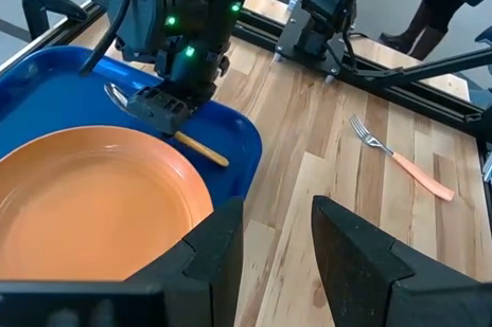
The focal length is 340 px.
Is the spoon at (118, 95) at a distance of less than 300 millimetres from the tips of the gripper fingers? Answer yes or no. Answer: no
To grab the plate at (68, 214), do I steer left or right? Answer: left
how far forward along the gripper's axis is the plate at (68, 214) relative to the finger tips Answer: 238 millimetres
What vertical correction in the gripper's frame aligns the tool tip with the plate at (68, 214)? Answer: 139 millimetres down
